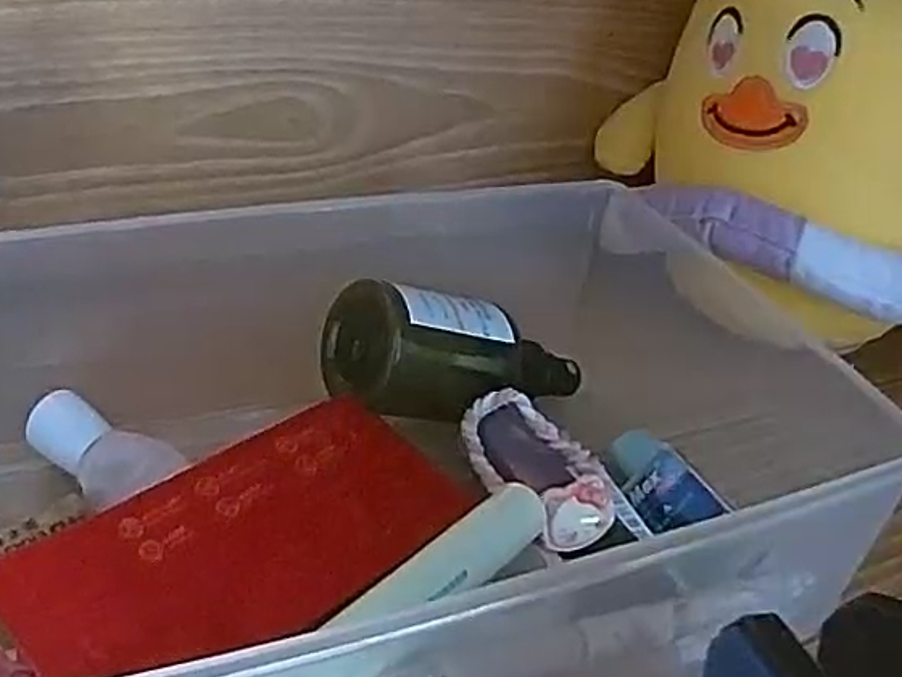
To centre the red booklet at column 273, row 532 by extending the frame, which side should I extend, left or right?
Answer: Left
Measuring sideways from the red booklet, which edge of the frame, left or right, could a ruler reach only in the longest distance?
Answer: Right
